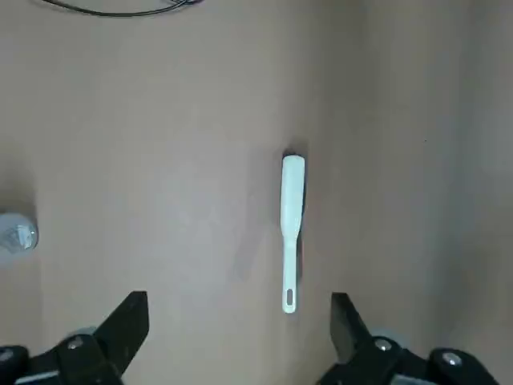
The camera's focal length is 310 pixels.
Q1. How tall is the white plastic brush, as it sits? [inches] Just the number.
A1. 3.5

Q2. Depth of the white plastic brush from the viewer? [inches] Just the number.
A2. 21.2

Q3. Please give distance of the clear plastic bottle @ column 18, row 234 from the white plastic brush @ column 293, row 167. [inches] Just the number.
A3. 21.3

